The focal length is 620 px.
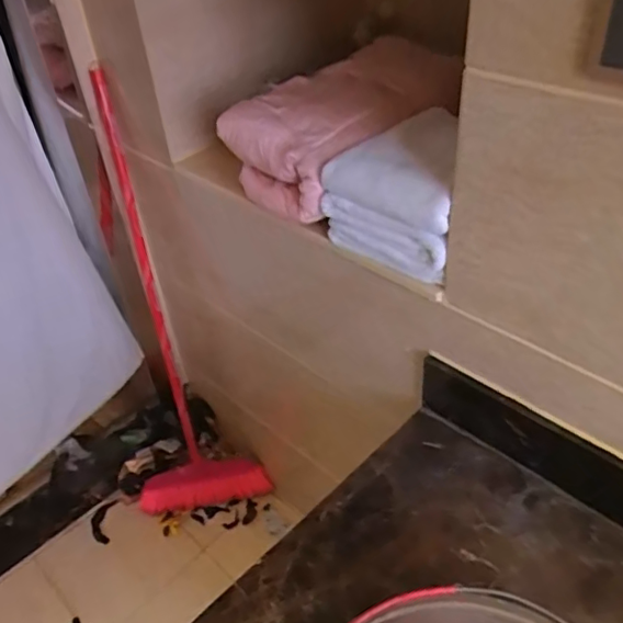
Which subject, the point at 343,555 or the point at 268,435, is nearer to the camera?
the point at 343,555

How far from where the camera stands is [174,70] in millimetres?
1063

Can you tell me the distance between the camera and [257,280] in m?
1.559

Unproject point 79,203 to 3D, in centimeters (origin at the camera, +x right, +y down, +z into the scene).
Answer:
(-56.5, -26.3, 151.5)

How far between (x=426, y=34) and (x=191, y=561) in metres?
1.354

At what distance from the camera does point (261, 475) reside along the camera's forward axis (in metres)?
1.696

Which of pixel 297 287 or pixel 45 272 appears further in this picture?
pixel 297 287

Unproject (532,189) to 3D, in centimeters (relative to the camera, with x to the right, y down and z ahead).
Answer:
(21.3, -11.8, 59.9)

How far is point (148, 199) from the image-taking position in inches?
52.32

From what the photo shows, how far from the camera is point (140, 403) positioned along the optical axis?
204.5 centimetres

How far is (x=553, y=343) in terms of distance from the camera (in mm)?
705

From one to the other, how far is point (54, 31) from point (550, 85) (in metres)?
1.353

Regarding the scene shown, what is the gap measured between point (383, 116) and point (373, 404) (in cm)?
92.4

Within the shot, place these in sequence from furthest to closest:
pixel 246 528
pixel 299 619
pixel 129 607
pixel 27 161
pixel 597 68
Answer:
pixel 246 528, pixel 129 607, pixel 27 161, pixel 299 619, pixel 597 68

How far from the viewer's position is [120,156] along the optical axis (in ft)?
4.046

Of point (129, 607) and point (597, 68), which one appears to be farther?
point (129, 607)

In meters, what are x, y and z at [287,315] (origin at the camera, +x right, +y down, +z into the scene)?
(-0.061, 0.010, 1.618)

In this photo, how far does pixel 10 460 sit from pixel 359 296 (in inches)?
35.22

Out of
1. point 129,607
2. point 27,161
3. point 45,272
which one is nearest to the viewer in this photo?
point 27,161

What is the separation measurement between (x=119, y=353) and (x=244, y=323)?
1.078ft

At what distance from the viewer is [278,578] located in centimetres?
76.0

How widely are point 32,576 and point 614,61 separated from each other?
170.0 cm

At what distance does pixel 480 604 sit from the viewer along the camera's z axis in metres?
0.527
